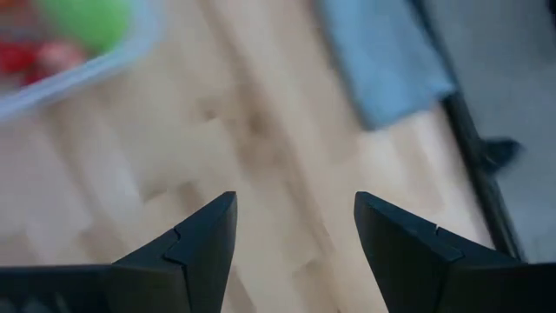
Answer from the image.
How far must I push the gripper forward so the fingertips line up with the grey cloth at (396, 78)?
A) 5.5 cm
B) 11.7 cm
C) 24.9 cm
C
Calculate the end-effector-frame translation, excluding approach, that aligns the gripper with the grey cloth at (396, 78).
A) right by 13.2 cm, down by 2.3 cm
B) left by 13.2 cm, up by 2.3 cm
C) left by 13.2 cm, down by 2.3 cm
D) right by 13.2 cm, up by 2.3 cm
D
